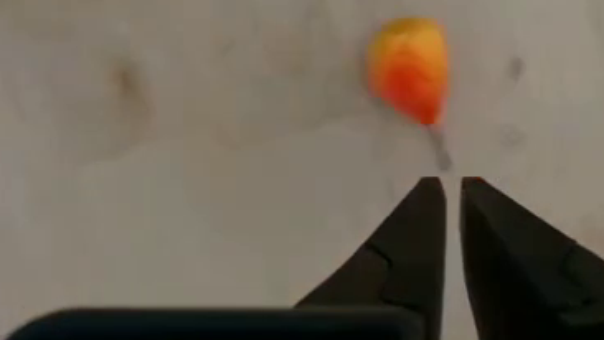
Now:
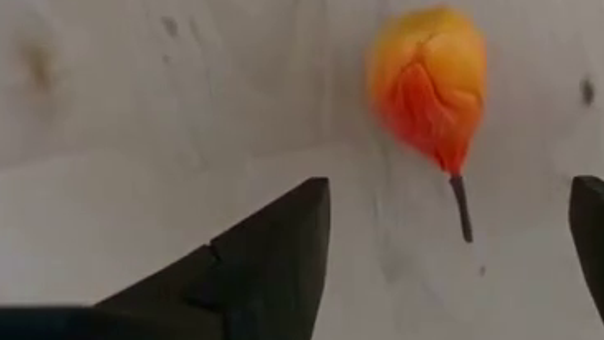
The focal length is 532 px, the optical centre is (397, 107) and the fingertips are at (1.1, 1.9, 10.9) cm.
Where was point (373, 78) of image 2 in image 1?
[374, 67]
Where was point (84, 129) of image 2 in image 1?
[165, 123]
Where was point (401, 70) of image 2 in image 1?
[393, 60]
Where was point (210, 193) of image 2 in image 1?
[261, 160]
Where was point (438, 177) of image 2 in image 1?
[420, 131]
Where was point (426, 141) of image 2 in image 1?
[414, 100]
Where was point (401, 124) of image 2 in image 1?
[397, 96]
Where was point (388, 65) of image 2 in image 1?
[385, 53]
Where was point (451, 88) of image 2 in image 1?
[427, 69]
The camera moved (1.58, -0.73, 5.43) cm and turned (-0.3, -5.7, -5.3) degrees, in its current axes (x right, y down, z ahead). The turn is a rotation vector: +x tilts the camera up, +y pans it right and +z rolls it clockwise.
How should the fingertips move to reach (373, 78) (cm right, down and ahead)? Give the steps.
In image 1: (374, 67)
Lens distortion: small
Corrected for the turn = (374, 67) rotated by (0.3, 5.7, 5.3) degrees = (431, 65)
Parallax in x = 431 − 373 = 58 px
Pixels from centre = 431 − 397 = 34 px
Depth = (focal length × move right − pixels from centre × move ahead) ÷ parallax = (532 × 1.58 − 34 × 5.43) ÷ 58 = (840.56 − 184.62) ÷ 58 = 655.94 ÷ 58 = 11.3 cm
Right of the camera = (x − centre x) × depth ÷ focal length = (373 − 397) × 11.3 ÷ 532 = -0.5 cm
Down from the camera = (y − centre y) × depth ÷ focal length = (78 − 107) × 11.3 ÷ 532 = -0.6 cm
Offset = (right, down, depth) − fingertips = (-0.5, -0.6, 11.3) − (1.1, 1.9, 10.9) = (-1.6, -2.5, 0.4) cm
Between the fingers? no
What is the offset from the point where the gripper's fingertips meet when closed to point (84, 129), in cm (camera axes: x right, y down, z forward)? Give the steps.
In image 1: (165, 123)
Lens distortion: small
Corrected for the turn = (165, 123) rotated by (0.3, 5.7, 5.3) degrees = (225, 101)
Parallax in x = 225 − 84 = 141 px
Pixels from centre = 225 − 397 = -172 px
Depth = (focal length × move right − pixels from centre × move ahead) ÷ parallax = (532 × 1.58 − (-172) × 5.43) ÷ 141 = (840.56 − (-933.96)) ÷ 141 = 1774.52 ÷ 141 = 12.6 cm
Right of the camera = (x − centre x) × depth ÷ focal length = (84 − 397) × 12.6 ÷ 532 = -7.4 cm
Down from the camera = (y − centre y) × depth ÷ focal length = (129 − 107) × 12.6 ÷ 532 = 0.5 cm
Offset = (right, down, depth) − fingertips = (-7.4, 0.5, 12.6) − (1.1, 1.9, 10.9) = (-8.5, -1.4, 1.7) cm
Between the fingers? no
